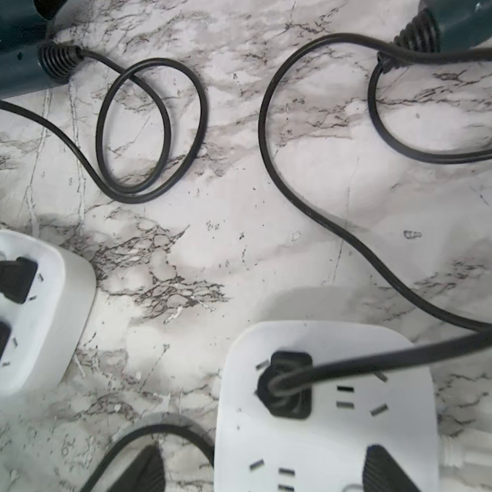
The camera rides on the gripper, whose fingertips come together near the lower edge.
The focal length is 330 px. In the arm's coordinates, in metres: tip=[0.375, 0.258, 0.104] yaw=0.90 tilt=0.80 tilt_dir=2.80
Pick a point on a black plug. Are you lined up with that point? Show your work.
Black plug: at (289, 407)
Spot straight below the gripper: (309, 439)
Error right in the picture ≈ -0.008 m
Error up in the picture ≈ 0.013 m
Picture right, in the arm's axes = (cos(yaw), sin(yaw)) = (cos(0.90), sin(0.90)) = (0.622, 0.783)
Picture up, in the arm's axes = (-sin(yaw), cos(yaw)) = (-0.783, 0.622)
Move = error right * picture right + error up * picture up = -0.008 * (0.622, 0.783) + 0.013 * (-0.783, 0.622) = (-0.015, 0.002) m
New position = tip + move = (0.375, 0.258) + (-0.015, 0.002) = (0.360, 0.260) m
Distance to move = sqrt((-0.015)^2 + 0.002^2) = 0.015 m
Lined up (within 0.02 m)? 0.015 < 0.02, so yes
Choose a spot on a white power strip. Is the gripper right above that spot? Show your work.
White power strip: at (45, 321)
Spot straight below the gripper: (309, 439)
Error right in the picture ≈ -0.170 m
Error up in the picture ≈ 0.057 m
Picture right, in the arm's axes = (cos(yaw), sin(yaw)) = (cos(0.90), sin(0.90)) = (0.622, 0.783)
Picture up, in the arm's axes = (-sin(yaw), cos(yaw)) = (-0.783, 0.622)
Move = error right * picture right + error up * picture up = -0.170 * (0.622, 0.783) + 0.057 * (-0.783, 0.622) = (-0.150, -0.098) m
New position = tip + move = (0.375, 0.258) + (-0.150, -0.098) = (0.225, 0.160) m
Distance to move = sqrt((-0.150)^2 + (-0.098)^2) = 0.179 m
Lined up (within 0.02 m)? 0.179 >= 0.02, so no
